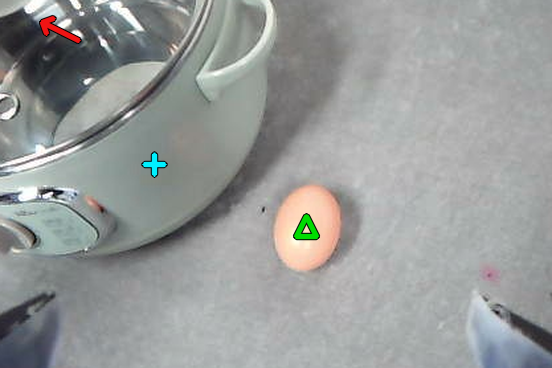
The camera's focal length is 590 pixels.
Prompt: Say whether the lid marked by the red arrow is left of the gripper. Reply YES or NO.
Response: YES

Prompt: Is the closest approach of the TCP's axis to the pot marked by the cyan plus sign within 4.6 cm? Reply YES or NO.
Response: NO

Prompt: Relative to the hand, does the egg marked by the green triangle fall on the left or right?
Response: Right

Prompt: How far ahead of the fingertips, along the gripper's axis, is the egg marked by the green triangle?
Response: Approx. 22.6 cm

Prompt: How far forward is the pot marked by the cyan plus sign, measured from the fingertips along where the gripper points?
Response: Approx. 22.1 cm

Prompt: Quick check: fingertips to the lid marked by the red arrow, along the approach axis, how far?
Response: Approx. 35.4 cm

